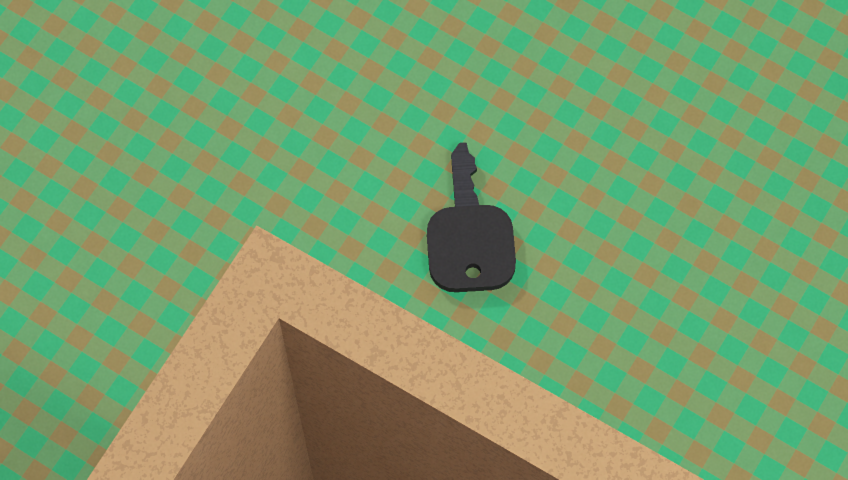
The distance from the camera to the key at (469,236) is 48.3 cm.
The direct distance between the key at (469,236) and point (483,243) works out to 0.4 cm.
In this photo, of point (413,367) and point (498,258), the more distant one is point (498,258).
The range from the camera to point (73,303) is 47.9 cm.
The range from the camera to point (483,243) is 48.2 cm.
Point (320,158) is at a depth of 49.3 cm.
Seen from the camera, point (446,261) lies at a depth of 48.0 cm.
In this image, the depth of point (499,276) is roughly 47.9 cm.
